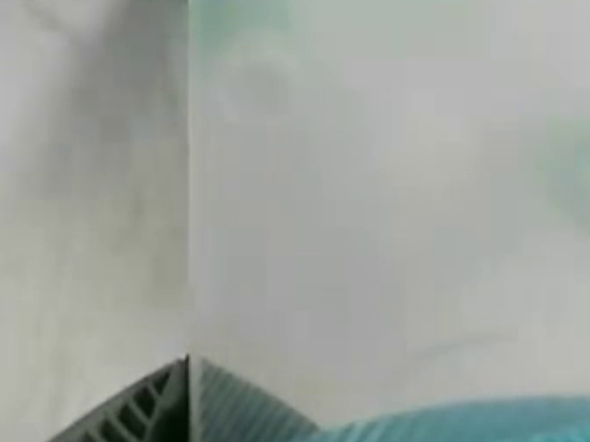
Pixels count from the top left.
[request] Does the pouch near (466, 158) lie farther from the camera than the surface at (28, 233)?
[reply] No
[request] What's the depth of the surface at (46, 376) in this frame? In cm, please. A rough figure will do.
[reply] 26 centimeters
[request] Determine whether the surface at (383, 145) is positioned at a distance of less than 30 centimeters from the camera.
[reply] Yes
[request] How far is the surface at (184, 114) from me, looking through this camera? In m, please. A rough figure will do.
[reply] 0.25 meters
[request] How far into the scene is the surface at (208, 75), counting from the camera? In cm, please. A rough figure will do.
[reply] 22 centimeters
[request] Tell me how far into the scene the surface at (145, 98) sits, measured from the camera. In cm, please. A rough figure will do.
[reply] 24 centimeters
